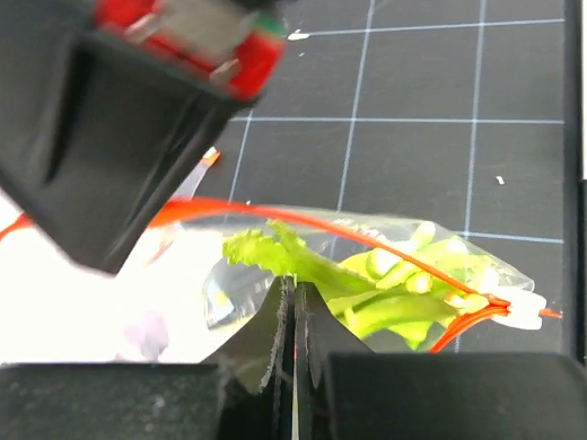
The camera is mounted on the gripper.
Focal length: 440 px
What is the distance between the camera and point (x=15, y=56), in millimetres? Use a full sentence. Along the camera's viewing axis, point (x=15, y=56) is 75 mm out.
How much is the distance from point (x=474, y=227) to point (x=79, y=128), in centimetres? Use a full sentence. From point (x=474, y=227) to point (x=79, y=128) it is 32.6 cm.
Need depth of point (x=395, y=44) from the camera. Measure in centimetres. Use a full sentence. Point (x=395, y=44) appears at a camera distance of 43.5 cm.
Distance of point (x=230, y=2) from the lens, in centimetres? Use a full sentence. The camera is separated from point (x=230, y=2) by 4.7 cm.
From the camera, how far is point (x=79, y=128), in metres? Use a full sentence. The distance from the camera to point (x=79, y=128) is 0.086 m.
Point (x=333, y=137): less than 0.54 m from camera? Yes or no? yes
